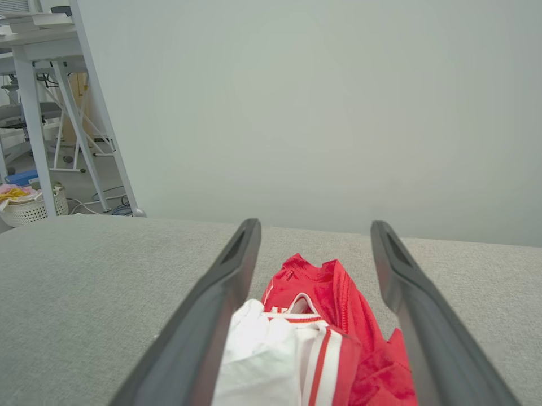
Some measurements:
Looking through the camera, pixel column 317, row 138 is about twenty-four inches away.
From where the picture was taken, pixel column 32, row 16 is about thirty-two inches away.
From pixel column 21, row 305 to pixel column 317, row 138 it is twenty-one inches.
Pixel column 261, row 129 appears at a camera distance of twenty-six inches.
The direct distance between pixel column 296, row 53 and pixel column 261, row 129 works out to seven inches.
